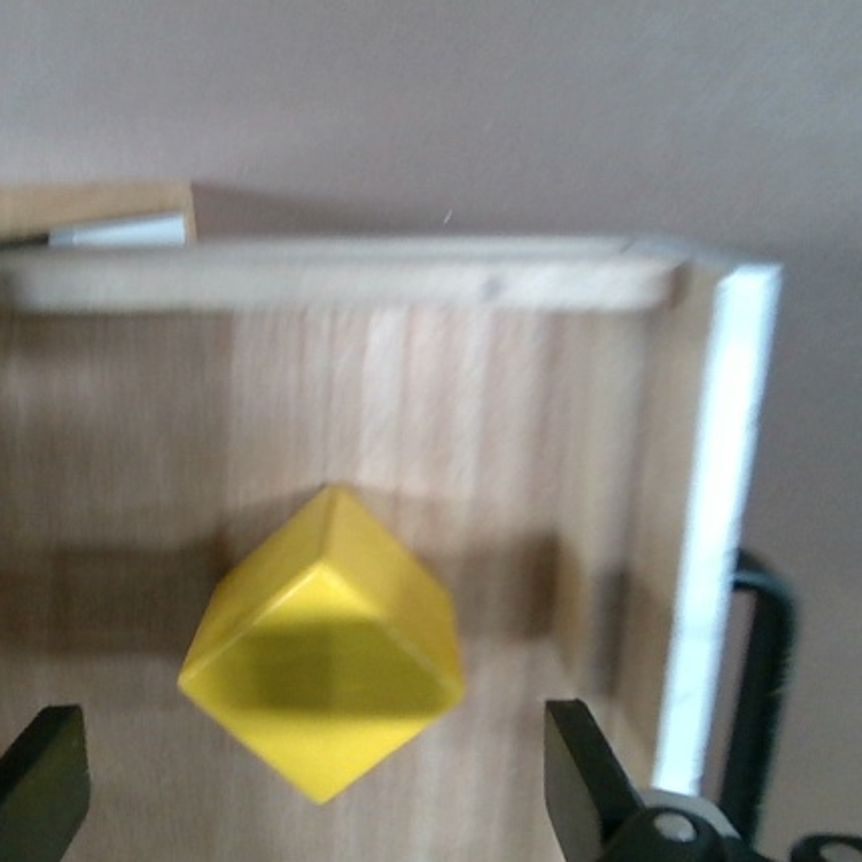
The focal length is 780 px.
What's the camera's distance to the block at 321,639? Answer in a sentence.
The depth of the block at 321,639 is 16.8 centimeters.
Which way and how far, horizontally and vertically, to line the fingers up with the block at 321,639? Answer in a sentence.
Lining the jaws up with the block at 321,639 requires a translation of 0.1 centimeters right and 1.5 centimeters up.
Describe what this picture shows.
A robot gripper is positioned over an open wooden drawer with a black handle and a yellow block inside, against a plain grey-brown surface.
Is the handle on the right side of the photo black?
Yes, it is.
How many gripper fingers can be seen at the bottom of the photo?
Two gripper fingers
